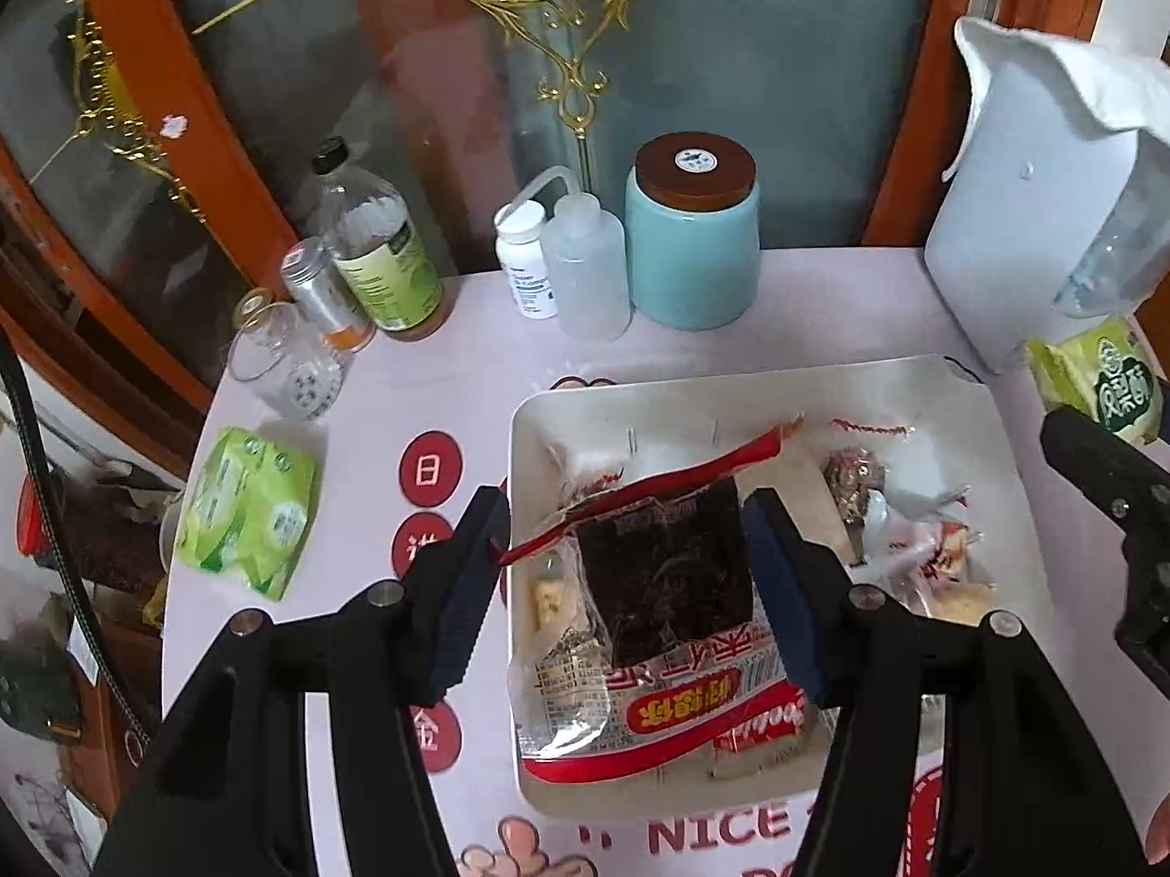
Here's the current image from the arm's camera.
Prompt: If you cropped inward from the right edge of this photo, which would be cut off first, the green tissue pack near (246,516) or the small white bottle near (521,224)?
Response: the small white bottle

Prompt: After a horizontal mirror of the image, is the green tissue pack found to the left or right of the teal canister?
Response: right

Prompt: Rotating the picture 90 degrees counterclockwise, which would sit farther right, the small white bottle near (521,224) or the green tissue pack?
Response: the green tissue pack

